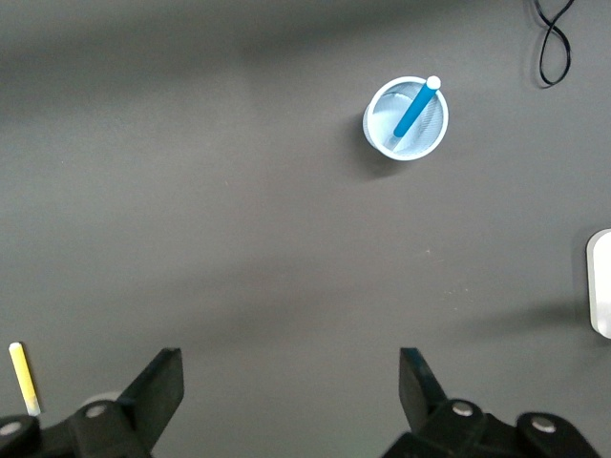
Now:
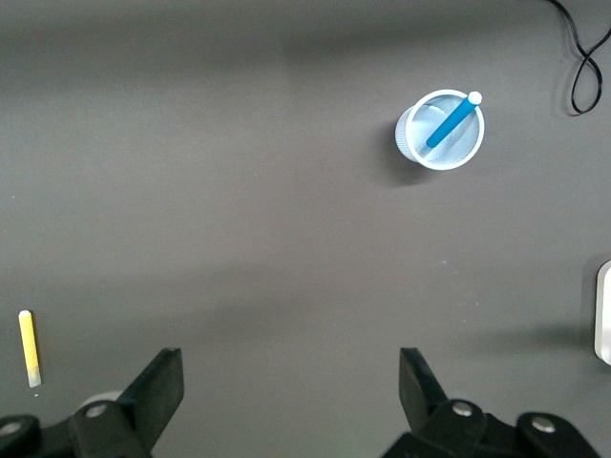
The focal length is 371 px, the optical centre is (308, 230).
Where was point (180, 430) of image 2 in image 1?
[184, 444]
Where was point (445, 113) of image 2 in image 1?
[411, 99]
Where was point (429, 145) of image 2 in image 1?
[396, 135]
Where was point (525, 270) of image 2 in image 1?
[512, 251]
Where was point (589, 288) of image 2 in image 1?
[579, 262]
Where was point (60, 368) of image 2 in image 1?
[57, 395]
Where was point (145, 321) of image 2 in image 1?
[135, 340]
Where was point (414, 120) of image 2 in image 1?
[377, 111]
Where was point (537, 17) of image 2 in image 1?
out of view
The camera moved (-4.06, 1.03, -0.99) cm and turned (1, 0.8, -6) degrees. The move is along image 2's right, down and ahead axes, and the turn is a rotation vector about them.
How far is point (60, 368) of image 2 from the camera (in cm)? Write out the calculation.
In image 1: (57, 395)
Lens distortion: small
With the camera's turn undone = (57, 395) rotated by (-1, -0.8, 6) degrees = (31, 377)
Disparity in x = 31 - 60 = -29 px
Pixels from centre = 31 - 308 = -277 px
Depth = (focal length * move right - pixels from centre * move ahead) / disparity = (371 * (-4.06) - (-277) * (-0.99)) / (-29) = (-1506.26 - 274.23) / (-29) = -1780.49 / (-29) = 61.4 cm
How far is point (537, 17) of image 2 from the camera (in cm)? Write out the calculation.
In image 1: out of view, so can't triangulate
Depth by eye ~ 48.7 cm
